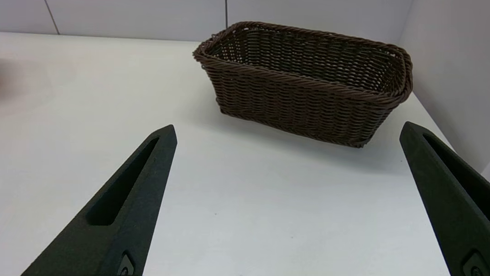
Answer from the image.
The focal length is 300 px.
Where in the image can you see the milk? Not found.
Can you see the dark brown basket? True or false? True.
